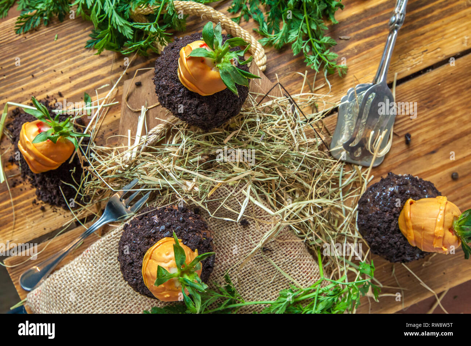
Camera distance of the chocolate cupcake seen at (203, 77)? Measure in millimetres. Use a full sentence. -> From where the picture was taken, the chocolate cupcake seen at (203, 77) is about 284 millimeters away.
Could you tell me how far apart the spot at pixel (440, 46) and the chocolate cupcake seen at (203, 77) really are? Measure in millimetres. Use a full sentence. -> The segment joining the spot at pixel (440, 46) and the chocolate cupcake seen at (203, 77) has a length of 235 millimeters.
distance from camera to the silver fork seen at (109, 215)? Measure in millimetres. Use a full sentence. -> From where the picture was taken, the silver fork seen at (109, 215) is about 351 millimeters away.
Does the burlap cloth lie beyond 200 millimeters of the camera? Reply YES or NO. -> YES
The spot at pixel (21, 2) vs the orange icing covered strawberry seen at (213, 63): how much deeper into the scene is the first? Measure in millimetres. Use a full sentence. -> Relative to the camera, the spot at pixel (21, 2) is deeper than the orange icing covered strawberry seen at (213, 63) by 89 millimeters.
Is the spot at pixel (116, 37) less than 700 millimeters away from where the picture was taken? Reply YES or NO. -> YES
Give me the depth of the spot at pixel (440, 46). Measure in millimetres. Use a full sentence. -> From where the picture was taken, the spot at pixel (440, 46) is about 373 millimeters away.
